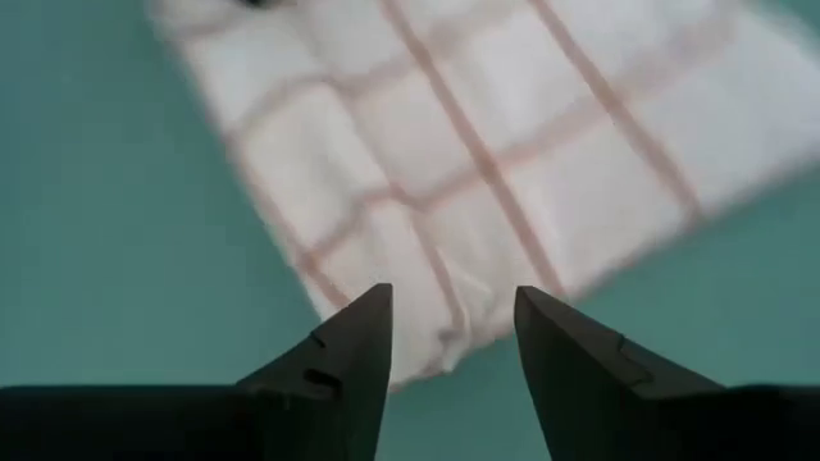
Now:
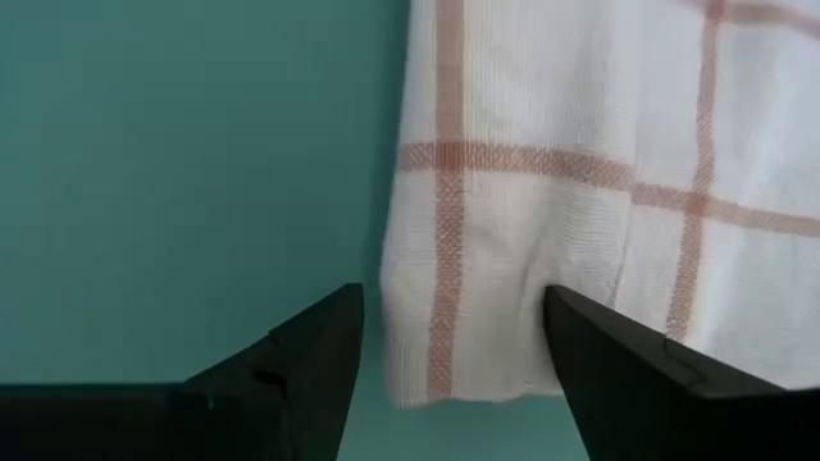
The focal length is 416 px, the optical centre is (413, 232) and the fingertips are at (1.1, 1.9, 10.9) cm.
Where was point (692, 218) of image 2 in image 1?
[493, 181]
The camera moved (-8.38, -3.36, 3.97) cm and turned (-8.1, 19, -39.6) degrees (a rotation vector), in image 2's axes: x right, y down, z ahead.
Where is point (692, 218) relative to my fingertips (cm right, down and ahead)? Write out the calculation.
Match in image 1: (493, 181)
Lens distortion: small
With the camera's turn undone = (493, 181) rotated by (8.1, -19, 39.6) degrees = (399, 143)
Parallax in x = 399 − 692 = -293 px
Pixels from centre = 399 − 413 = -14 px
Depth = (focal length × move right − pixels from centre × move ahead) / parallax = (416 × (-8.38) − (-14) × 3.97) / (-293) = (-3486.08 − (-55.58)) / (-293) = -3430.5 / (-293) = 11.7 cm
Right of the camera = (x − centre x) × depth / focal length = (692 − 413) × 11.7 / 416 = 7.8 cm
Down from the camera = (y − centre y) × depth / focal length = (218 − 232) × 11.7 / 416 = -0.4 cm
From the fingertips = (right, down, depth) − fingertips = (7.8, -0.4, 11.7) − (1.1, 1.9, 10.9) = (6.7, -2.3, 0.8) cm
If I closed now, would that point be between the fingertips? no
